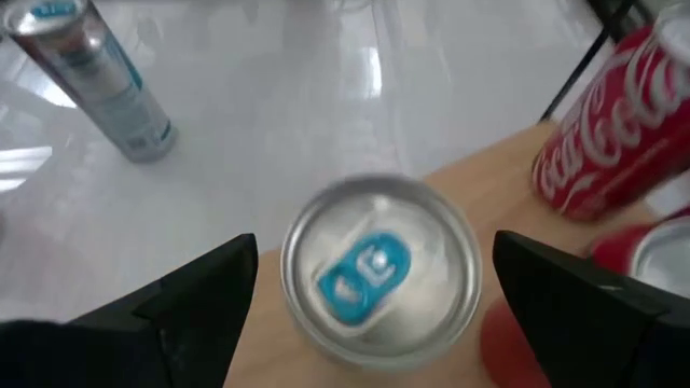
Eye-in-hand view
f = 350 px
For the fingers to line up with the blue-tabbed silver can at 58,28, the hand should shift 19 cm left.
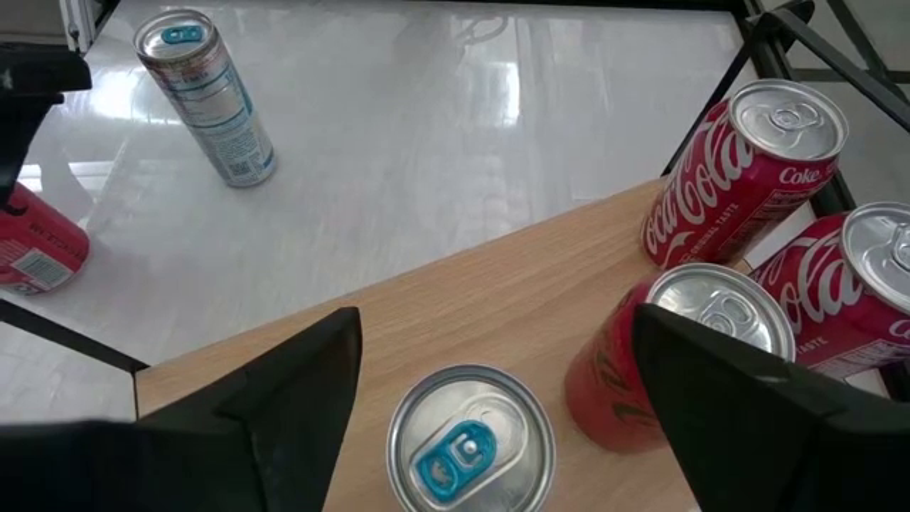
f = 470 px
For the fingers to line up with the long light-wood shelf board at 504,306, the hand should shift 2 cm right.
